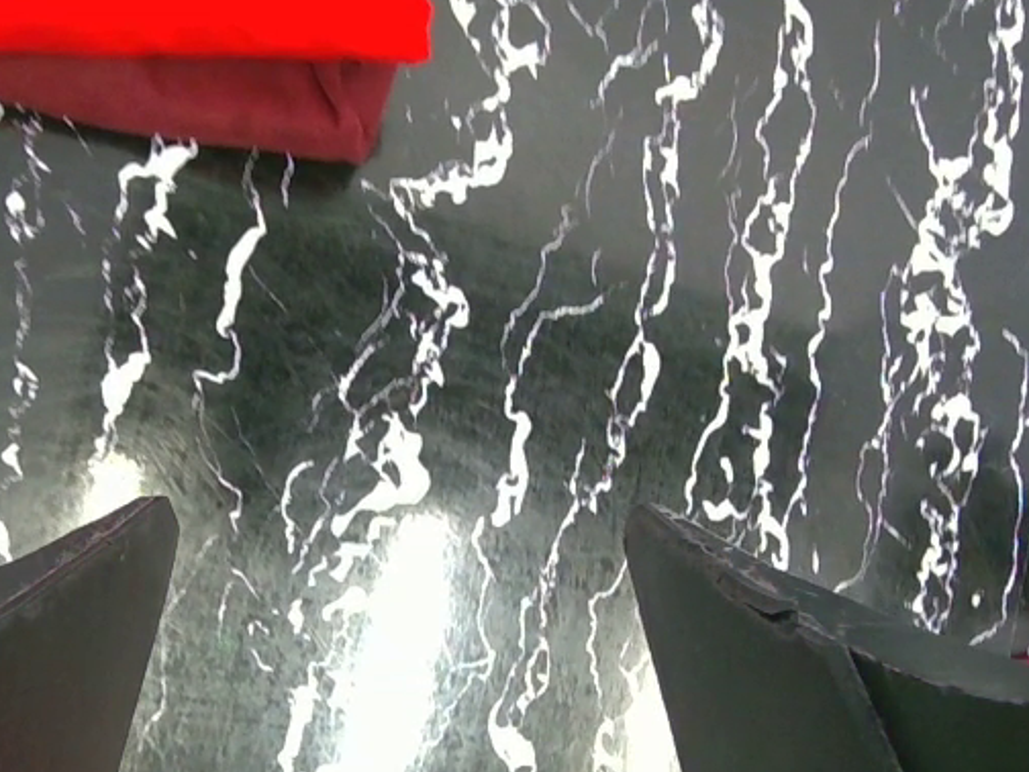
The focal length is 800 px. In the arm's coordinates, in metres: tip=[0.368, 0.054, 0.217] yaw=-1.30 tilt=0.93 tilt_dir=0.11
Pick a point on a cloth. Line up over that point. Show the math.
Cloth: pixel (317, 109)
Going straight down, the gripper lands at: (301, 487)
Gap right in the picture ≈ -0.001 m
Gap up in the picture ≈ 0.149 m
Picture right, in the arm's axes = (cos(yaw), sin(yaw)) = (cos(-1.30), sin(-1.30)) = (0.267, -0.964)
Picture up, in the arm's axes = (-sin(yaw), cos(yaw)) = (0.964, 0.267)
Move = gap right × picture right + gap up × picture up = -0.001 × (0.267, -0.964) + 0.149 × (0.964, 0.267) = (0.143, 0.041) m
Goal = tip + move = (0.368, 0.054) + (0.143, 0.041) = (0.511, 0.095) m
Length of the move = √(0.143² + 0.041²) = 0.149 m
Lined up to begin with (within 0.02 m)? 0.149 ≥ 0.02, so no
